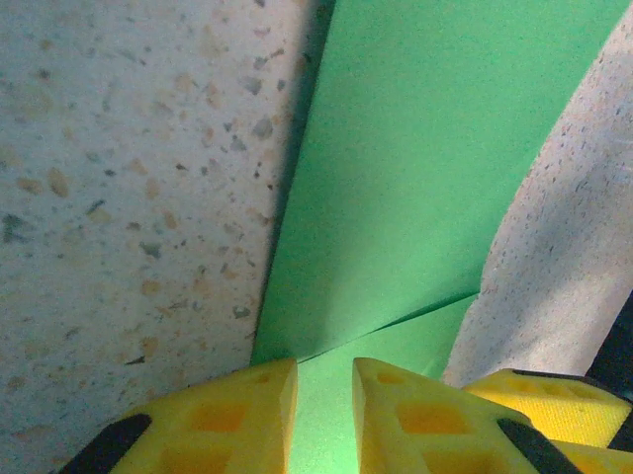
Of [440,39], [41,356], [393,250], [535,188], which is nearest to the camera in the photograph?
[41,356]

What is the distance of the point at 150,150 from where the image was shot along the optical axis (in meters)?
0.053

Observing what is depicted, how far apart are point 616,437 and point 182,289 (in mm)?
164

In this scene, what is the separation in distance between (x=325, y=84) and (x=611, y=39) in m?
0.133

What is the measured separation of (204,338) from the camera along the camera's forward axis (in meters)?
0.072

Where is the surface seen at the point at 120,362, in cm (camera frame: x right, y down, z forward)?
(-3.2, 2.1, 6.3)

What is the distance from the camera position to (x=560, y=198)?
6.63 inches

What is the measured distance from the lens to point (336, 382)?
10.8 centimetres

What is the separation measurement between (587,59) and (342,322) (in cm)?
12.0

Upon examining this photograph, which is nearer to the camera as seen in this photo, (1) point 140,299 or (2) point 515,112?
(1) point 140,299

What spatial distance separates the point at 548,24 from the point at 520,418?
101 mm

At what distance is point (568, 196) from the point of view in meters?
0.174

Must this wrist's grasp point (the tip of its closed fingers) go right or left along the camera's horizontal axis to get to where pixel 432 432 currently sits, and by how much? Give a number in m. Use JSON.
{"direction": "right", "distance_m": 0.019}

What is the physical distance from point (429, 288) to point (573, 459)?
0.202ft

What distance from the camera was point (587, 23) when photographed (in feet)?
0.386

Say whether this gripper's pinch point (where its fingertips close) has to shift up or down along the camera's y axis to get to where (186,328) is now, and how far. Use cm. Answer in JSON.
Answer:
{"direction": "up", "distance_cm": 1.8}

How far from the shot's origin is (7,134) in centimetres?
4.3

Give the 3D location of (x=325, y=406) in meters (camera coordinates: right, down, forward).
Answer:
(0.003, 0.049, 0.110)

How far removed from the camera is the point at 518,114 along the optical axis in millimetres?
113

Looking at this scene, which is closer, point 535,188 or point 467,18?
point 467,18

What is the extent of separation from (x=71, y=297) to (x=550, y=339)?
306mm

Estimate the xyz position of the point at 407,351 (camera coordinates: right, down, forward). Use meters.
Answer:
(0.031, 0.039, 0.130)

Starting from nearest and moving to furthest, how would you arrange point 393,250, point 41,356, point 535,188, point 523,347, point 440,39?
point 41,356 < point 440,39 < point 393,250 < point 535,188 < point 523,347

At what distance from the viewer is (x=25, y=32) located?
4.0 cm

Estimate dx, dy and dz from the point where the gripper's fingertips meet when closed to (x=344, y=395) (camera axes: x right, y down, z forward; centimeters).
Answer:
(0.7, 1.3, 2.1)

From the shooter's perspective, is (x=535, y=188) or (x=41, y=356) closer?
(x=41, y=356)

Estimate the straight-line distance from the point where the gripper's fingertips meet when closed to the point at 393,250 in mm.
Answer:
37
